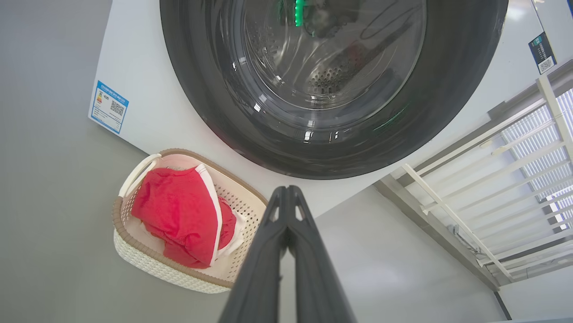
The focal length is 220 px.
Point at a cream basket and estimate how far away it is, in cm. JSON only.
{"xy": [144, 257], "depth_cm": 31.8}
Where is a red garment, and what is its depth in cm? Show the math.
Location: (173, 207)
Endpoints: (145, 176), (216, 250)
Apparent size = sqrt((216 - 145)**2 + (250 - 176)**2) = 103 px
Real size ~ 19.5 cm
Distance from the camera = focal length * real size / apparent size = 220 * 19.5 / 103 = 41.7 cm
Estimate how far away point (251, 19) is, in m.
0.36
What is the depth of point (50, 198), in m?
0.37
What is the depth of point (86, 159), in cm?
45.2
